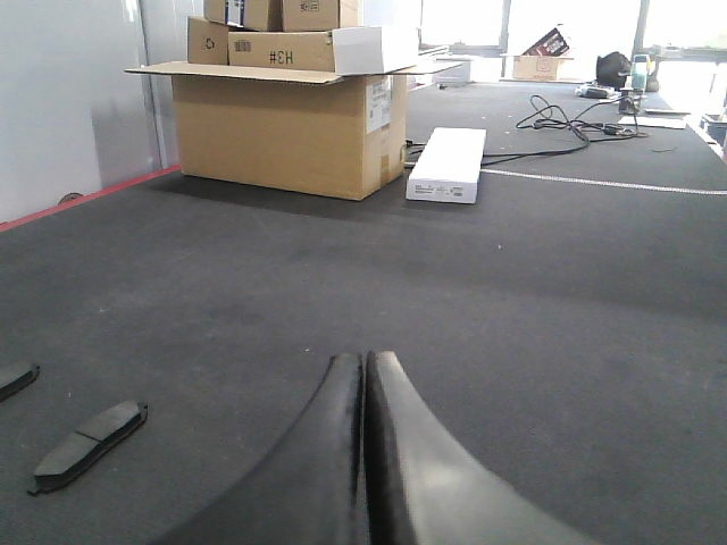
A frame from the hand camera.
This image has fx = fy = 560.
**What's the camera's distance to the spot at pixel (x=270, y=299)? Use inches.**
I'd estimate 28.8 inches.

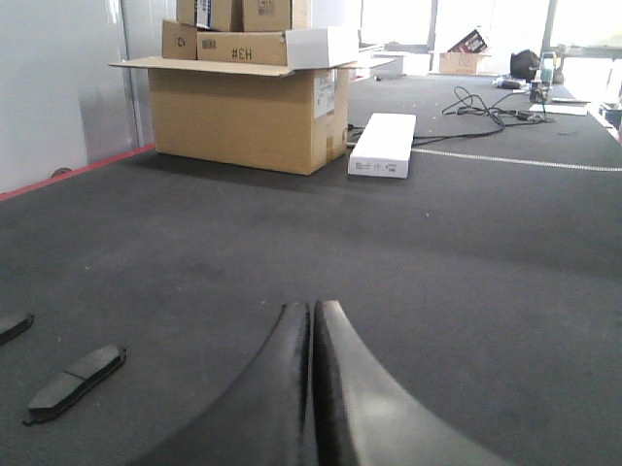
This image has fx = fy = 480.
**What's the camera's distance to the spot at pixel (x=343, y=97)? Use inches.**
I'd estimate 48.1 inches.

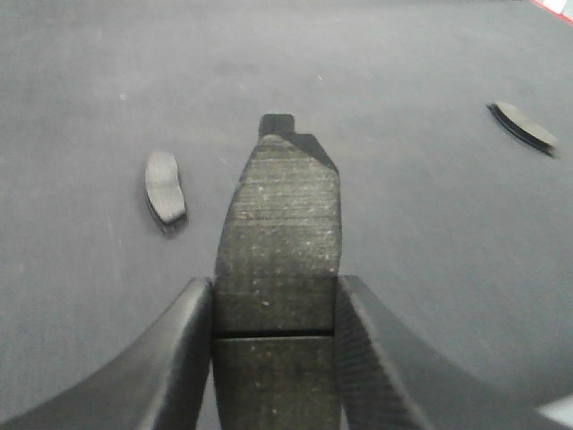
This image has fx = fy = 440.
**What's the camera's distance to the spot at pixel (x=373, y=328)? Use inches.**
I'd estimate 3.6 inches.

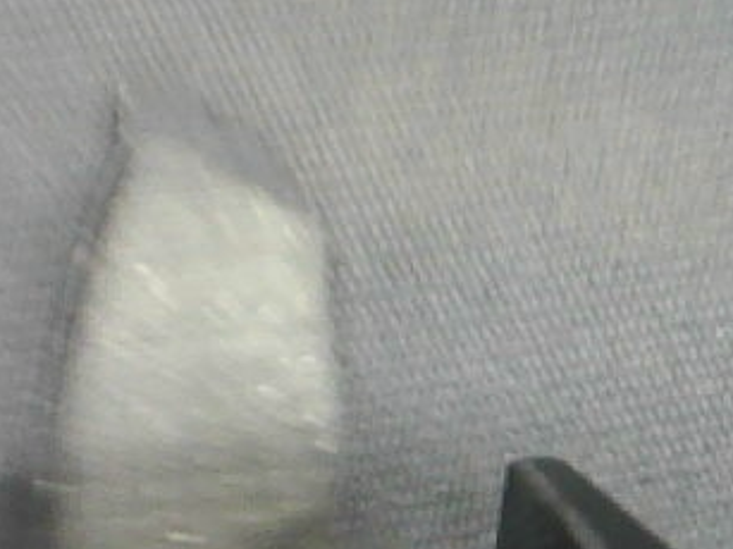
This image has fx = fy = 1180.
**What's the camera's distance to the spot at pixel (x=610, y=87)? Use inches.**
I'd estimate 7.0 inches.

